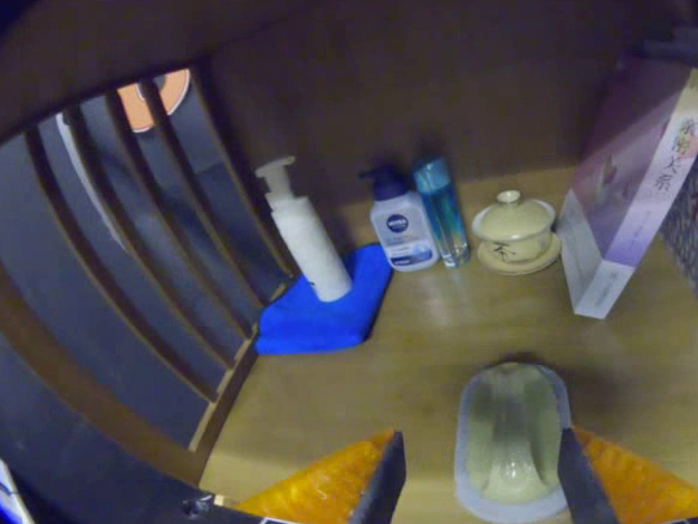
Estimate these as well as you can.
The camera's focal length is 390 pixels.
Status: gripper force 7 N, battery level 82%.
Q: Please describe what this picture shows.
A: The picture shows a wrist or gripper camera's view of a brown surface holding several bottles, a folded cloth, a lidded cup, a book-like object with Chinese characters and a pale, rounded item between two orange gripper fingers.
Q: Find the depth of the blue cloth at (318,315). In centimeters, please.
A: 40.1
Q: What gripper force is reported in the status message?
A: The reported gripper force is 7 N.
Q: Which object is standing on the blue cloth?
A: A white pump bottle is standing on the blue cloth.
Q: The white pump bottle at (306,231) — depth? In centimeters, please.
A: 39.9
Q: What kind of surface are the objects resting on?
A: The objects are resting on a light brown, wood-like surface.
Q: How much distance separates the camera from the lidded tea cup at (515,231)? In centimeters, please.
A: 32.4
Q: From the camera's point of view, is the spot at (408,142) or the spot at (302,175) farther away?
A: spot at (302,175)
